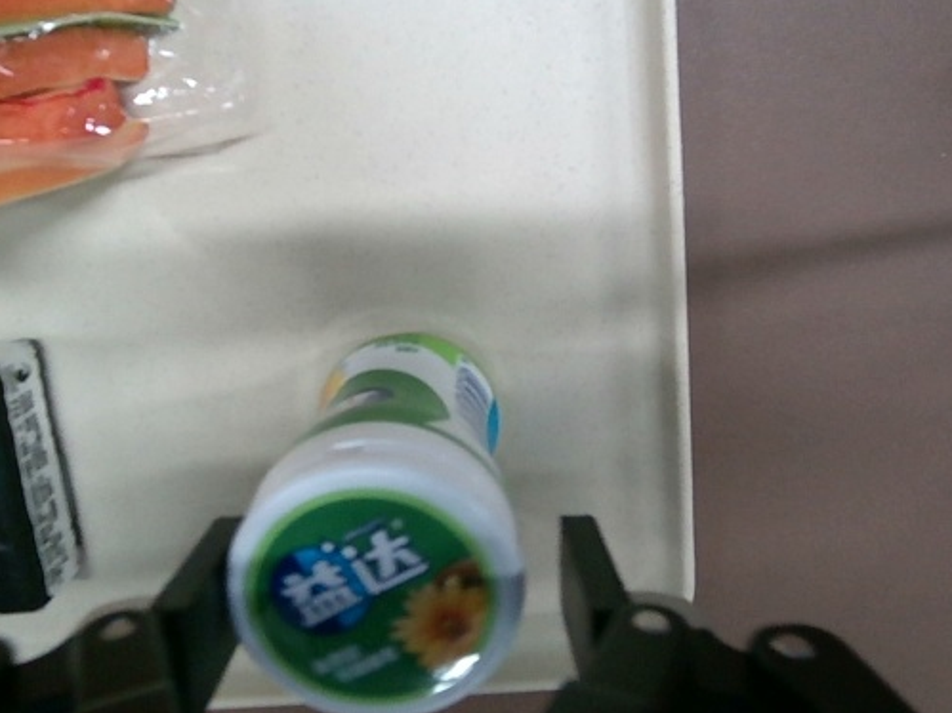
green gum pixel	(x=380, y=595)
